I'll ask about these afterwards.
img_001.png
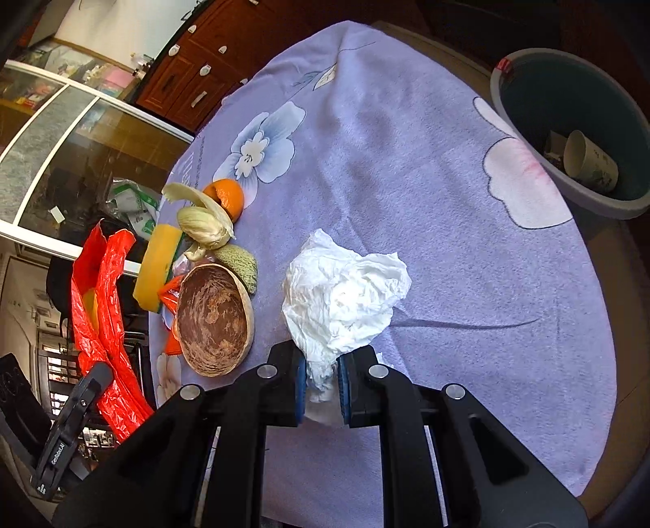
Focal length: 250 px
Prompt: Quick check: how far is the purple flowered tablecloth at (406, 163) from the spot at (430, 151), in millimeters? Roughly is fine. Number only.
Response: 19

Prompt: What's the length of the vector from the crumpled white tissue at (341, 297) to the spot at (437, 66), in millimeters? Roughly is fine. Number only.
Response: 230

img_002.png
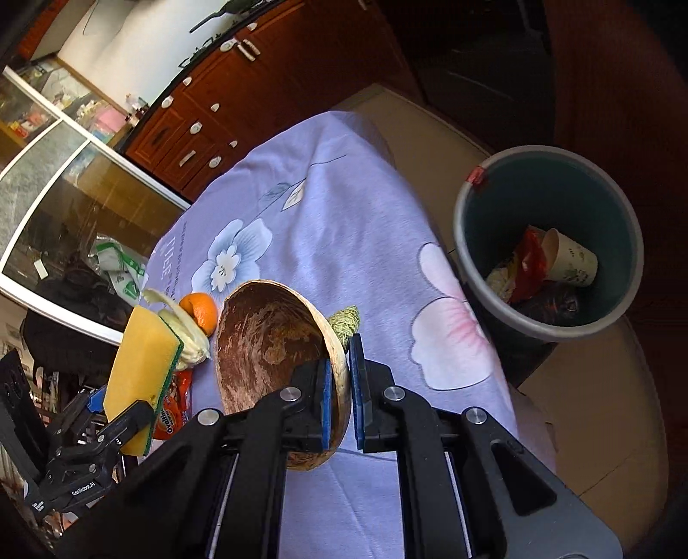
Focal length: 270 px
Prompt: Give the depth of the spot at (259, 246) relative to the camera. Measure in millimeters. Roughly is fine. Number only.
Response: 316

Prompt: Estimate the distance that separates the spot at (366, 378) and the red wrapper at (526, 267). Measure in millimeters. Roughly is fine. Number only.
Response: 288

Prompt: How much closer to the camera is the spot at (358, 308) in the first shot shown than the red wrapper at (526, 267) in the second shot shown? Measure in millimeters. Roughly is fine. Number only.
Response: 175

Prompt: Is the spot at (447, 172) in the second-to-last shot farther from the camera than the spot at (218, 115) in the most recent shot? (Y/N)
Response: N

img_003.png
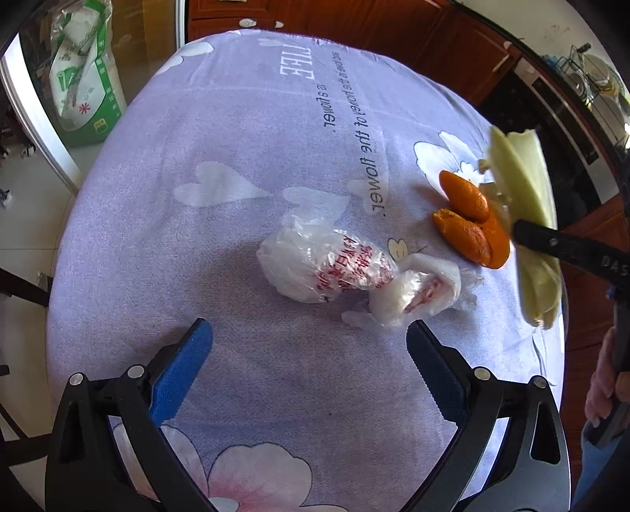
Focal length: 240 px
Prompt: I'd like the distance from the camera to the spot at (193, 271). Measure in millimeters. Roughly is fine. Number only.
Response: 121

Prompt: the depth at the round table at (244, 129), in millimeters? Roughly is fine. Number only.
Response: 162

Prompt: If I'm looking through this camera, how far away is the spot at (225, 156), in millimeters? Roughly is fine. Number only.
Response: 150

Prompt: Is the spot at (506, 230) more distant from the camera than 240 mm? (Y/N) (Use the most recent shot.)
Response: N

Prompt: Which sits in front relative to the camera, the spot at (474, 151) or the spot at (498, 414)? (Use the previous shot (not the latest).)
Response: spot at (498, 414)

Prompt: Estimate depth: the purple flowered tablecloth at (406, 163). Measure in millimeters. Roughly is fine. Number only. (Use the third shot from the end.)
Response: 158

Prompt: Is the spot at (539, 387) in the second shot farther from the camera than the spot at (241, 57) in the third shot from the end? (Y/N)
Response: N

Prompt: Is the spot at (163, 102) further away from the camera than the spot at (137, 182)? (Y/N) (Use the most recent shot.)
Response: Y

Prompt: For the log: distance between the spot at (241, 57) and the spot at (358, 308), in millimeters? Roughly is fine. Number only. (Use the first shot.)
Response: 1410

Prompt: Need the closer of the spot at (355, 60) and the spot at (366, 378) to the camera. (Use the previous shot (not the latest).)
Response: spot at (366, 378)

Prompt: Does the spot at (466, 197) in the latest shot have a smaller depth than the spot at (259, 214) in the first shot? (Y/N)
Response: Y

